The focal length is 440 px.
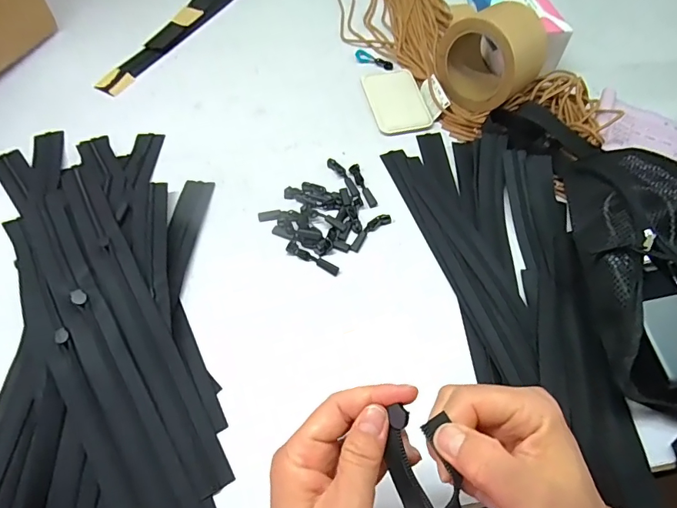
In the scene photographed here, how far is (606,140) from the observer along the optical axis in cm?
50.5

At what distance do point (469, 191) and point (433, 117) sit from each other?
0.118m

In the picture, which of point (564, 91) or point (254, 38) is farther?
point (254, 38)

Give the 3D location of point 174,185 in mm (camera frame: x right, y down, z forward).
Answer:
(-172, -73, 478)

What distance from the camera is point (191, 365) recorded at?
38.4 centimetres

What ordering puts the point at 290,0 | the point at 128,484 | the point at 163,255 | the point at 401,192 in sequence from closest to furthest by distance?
the point at 128,484
the point at 163,255
the point at 401,192
the point at 290,0

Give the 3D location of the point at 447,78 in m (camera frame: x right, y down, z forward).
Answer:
(0.134, -0.215, 0.523)

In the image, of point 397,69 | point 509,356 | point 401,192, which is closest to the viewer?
point 509,356

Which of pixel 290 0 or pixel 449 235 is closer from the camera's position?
pixel 449 235

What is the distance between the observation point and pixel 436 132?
1.719 feet

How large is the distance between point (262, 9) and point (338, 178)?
0.318m

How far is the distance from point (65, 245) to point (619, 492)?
1.664 ft

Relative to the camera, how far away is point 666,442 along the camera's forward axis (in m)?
0.352

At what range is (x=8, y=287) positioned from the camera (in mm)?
429

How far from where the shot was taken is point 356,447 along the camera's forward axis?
234 mm

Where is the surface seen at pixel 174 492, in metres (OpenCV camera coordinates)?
(-0.121, 0.178, 0.337)

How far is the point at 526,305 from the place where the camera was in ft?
1.352

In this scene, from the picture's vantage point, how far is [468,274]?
1.388ft

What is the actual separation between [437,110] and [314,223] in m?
0.219

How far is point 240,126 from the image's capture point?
1.733 feet

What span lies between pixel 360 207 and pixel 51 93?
395 mm

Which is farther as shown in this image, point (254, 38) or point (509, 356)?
point (254, 38)

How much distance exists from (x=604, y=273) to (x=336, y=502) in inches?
12.66
